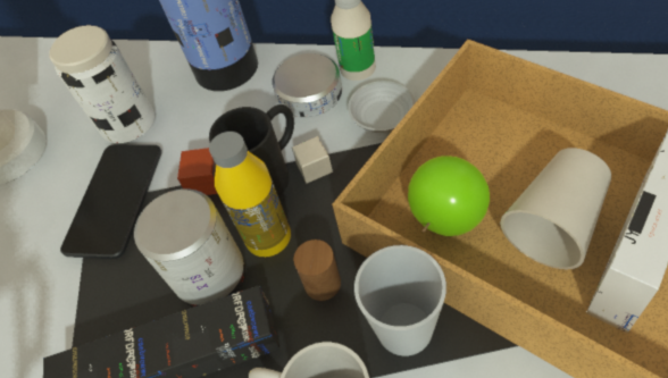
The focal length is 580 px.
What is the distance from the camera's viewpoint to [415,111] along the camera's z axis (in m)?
0.603

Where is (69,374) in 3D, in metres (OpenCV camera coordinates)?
(-0.231, 0.162, 0.530)

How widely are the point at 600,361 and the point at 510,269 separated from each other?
13.1cm

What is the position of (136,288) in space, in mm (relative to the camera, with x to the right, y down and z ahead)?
(-203, 102, 616)

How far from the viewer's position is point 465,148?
2.147ft

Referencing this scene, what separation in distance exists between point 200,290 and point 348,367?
157mm

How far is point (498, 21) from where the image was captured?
0.968m

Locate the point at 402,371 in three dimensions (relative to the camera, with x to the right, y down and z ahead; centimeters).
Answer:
(6.2, 16.4, 53.2)

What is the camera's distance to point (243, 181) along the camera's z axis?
0.517m

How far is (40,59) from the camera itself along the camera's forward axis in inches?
33.79

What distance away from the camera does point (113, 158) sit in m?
0.713

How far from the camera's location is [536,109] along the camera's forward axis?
2.160ft

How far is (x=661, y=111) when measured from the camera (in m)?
0.557

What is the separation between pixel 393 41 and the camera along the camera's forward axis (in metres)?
1.049
